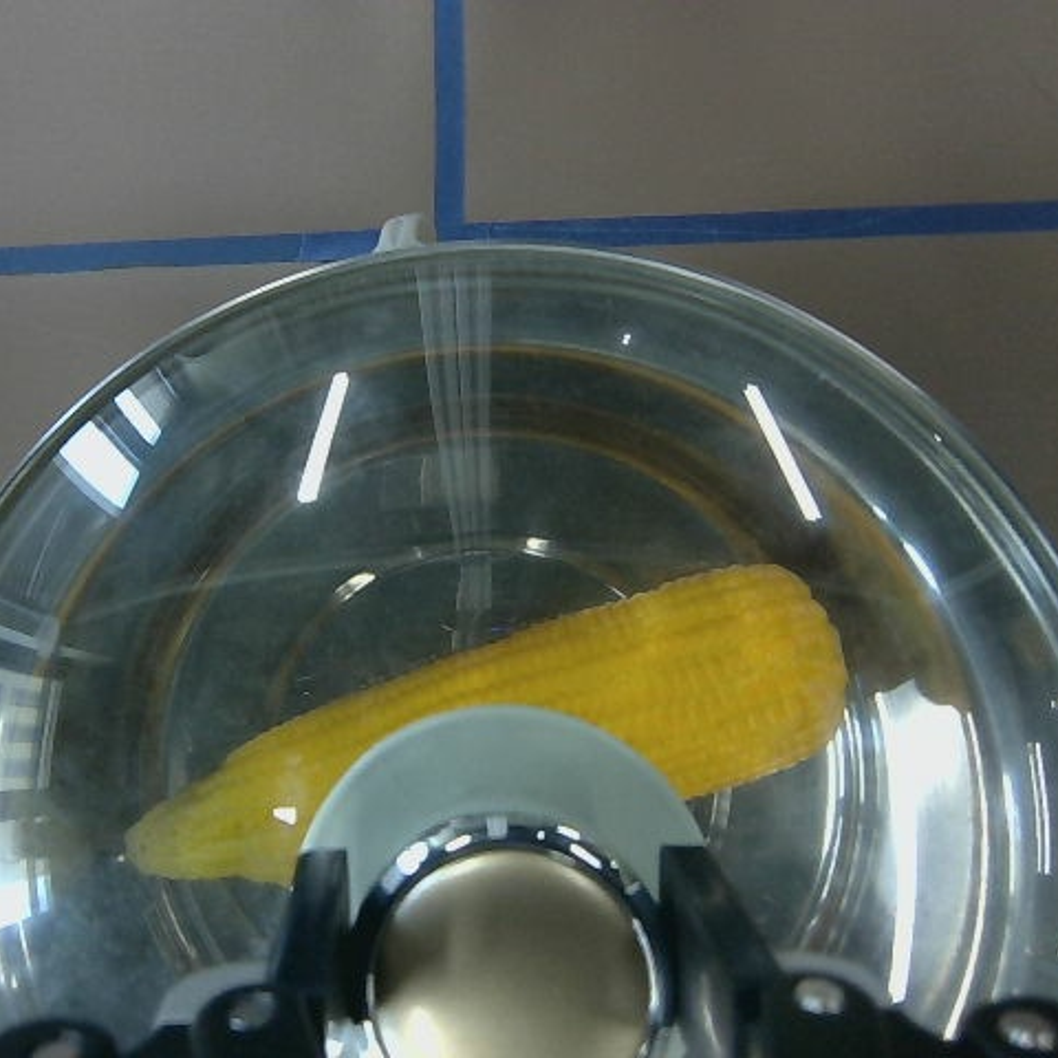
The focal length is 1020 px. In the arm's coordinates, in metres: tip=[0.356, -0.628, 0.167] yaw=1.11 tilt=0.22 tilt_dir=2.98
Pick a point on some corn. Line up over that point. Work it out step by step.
Corn: pixel (713, 671)
Going straight down, the gripper lands at: (503, 905)
Offset right in the image ~ 0.049 m
Offset up in the image ~ 0.033 m
Image right, in the arm's axes = (cos(yaw), sin(yaw)) = (cos(1.11), sin(1.11)) = (0.445, 0.896)
Image up, in the arm's axes = (-sin(yaw), cos(yaw)) = (-0.896, 0.445)
Move = offset right * image right + offset up * image up = 0.049 * (0.445, 0.896) + 0.033 * (-0.896, 0.445) = (-0.008, 0.059) m
Goal = tip + move = (0.356, -0.628) + (-0.008, 0.059) = (0.348, -0.569) m
Length of the move = sqrt((-0.008)**2 + 0.059**2) = 0.060 m
Lined up already (within 0.02 m)? 0.060 >= 0.02, so no
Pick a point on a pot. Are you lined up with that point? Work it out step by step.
Pot: pixel (404, 457)
Going straight down, the gripper lands at: (503, 905)
Offset right in the image ~ -0.022 m
Offset up in the image ~ 0.087 m
Image right, in the arm's axes = (cos(yaw), sin(yaw)) = (cos(1.11), sin(1.11)) = (0.445, 0.896)
Image up, in the arm's axes = (-sin(yaw), cos(yaw)) = (-0.896, 0.445)
Move = offset right * image right + offset up * image up = -0.022 * (0.445, 0.896) + 0.087 * (-0.896, 0.445) = (-0.088, 0.019) m
Goal = tip + move = (0.356, -0.628) + (-0.088, 0.019) = (0.268, -0.609) m
Length of the move = sqrt((-0.088)**2 + 0.019**2) = 0.090 m
Lined up (within 0.02 m)? 0.090 >= 0.02, so no
